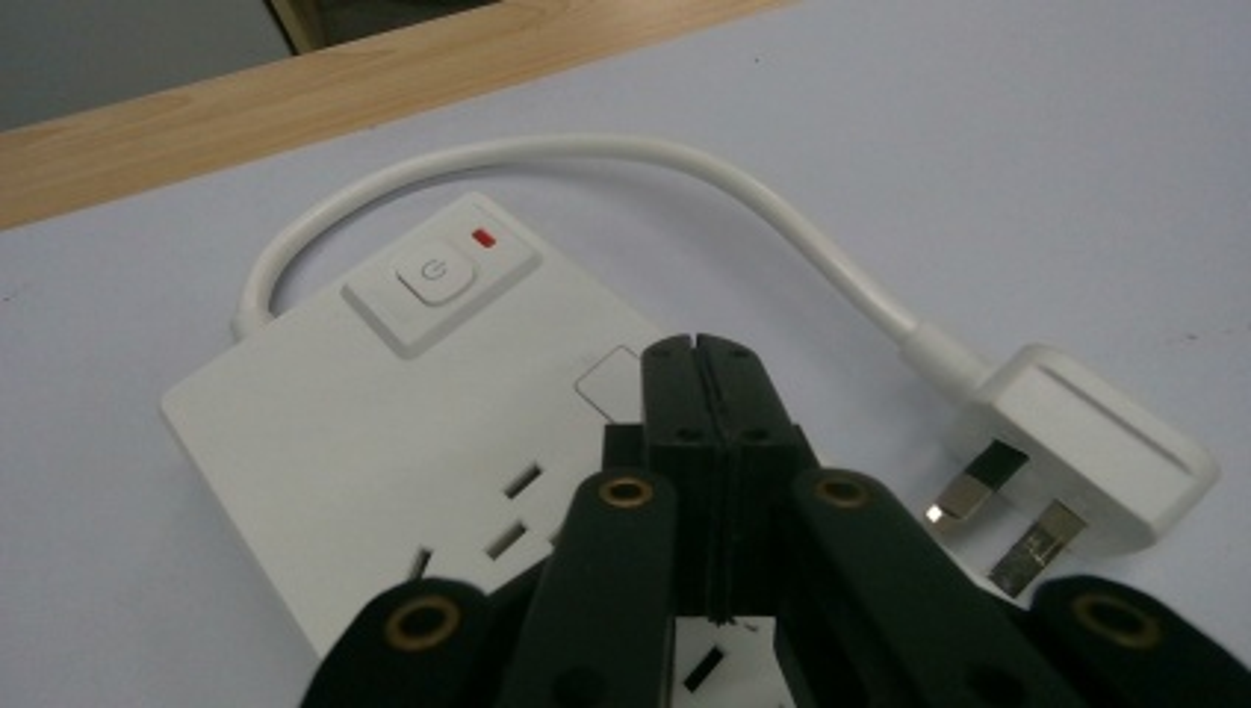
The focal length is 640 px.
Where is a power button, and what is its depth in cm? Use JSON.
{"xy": [432, 269], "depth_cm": 14.3}
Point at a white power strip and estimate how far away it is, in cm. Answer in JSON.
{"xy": [387, 432], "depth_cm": 12.5}
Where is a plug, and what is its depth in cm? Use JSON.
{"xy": [1060, 443], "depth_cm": 11.0}
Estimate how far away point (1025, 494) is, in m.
0.122
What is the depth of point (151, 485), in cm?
14.9
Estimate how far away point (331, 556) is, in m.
0.112
